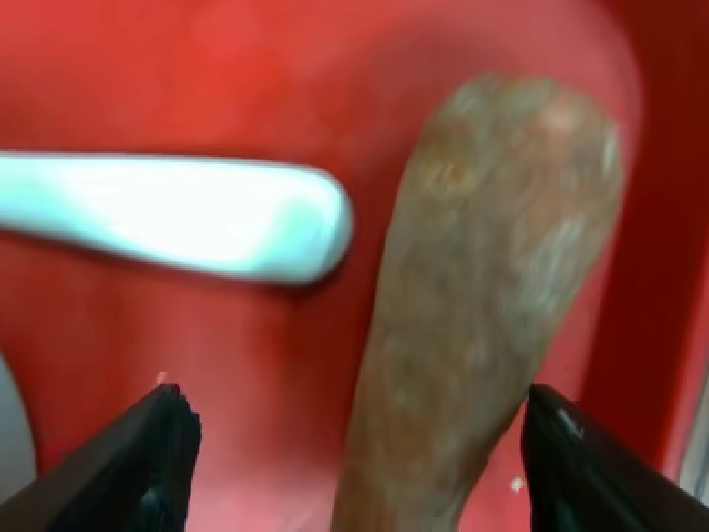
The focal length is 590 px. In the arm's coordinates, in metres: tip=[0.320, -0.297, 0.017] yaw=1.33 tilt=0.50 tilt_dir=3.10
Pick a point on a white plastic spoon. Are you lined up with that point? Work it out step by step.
White plastic spoon: at (86, 204)
Going straight down, the gripper lands at: (367, 378)
Offset right in the image: about -0.057 m
Offset up in the image: about 0.034 m
Image right, in the arm's axes = (cos(yaw), sin(yaw)) = (cos(1.33), sin(1.33)) = (0.238, 0.971)
Image up, in the arm's axes = (-sin(yaw), cos(yaw)) = (-0.971, 0.238)
Move = offset right * image right + offset up * image up = -0.057 * (0.238, 0.971) + 0.034 * (-0.971, 0.238) = (-0.047, -0.047) m
New position = tip + move = (0.320, -0.297) + (-0.047, -0.047) = (0.273, -0.344) m
Distance to move = sqrt((-0.047)^2 + (-0.047)^2) = 0.066 m
Lined up (within 0.02 m)? 0.066 >= 0.02, so no
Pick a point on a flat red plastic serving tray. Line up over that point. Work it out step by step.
Flat red plastic serving tray: at (688, 113)
Going straight down, the gripper lands at: (367, 378)
Offset right in the image: about 0.058 m
Offset up in the image: about 0.052 m
Image right, in the arm's axes = (cos(yaw), sin(yaw)) = (cos(1.33), sin(1.33)) = (0.238, 0.971)
Image up, in the arm's axes = (-sin(yaw), cos(yaw)) = (-0.971, 0.238)
Move = offset right * image right + offset up * image up = 0.058 * (0.238, 0.971) + 0.052 * (-0.971, 0.238) = (-0.037, 0.069) m
New position = tip + move = (0.320, -0.297) + (-0.037, 0.069) = (0.283, -0.228) m
Distance to move = sqrt((-0.037)^2 + 0.069^2) = 0.078 m
Lined up already (within 0.02 m)? 0.078 >= 0.02, so no
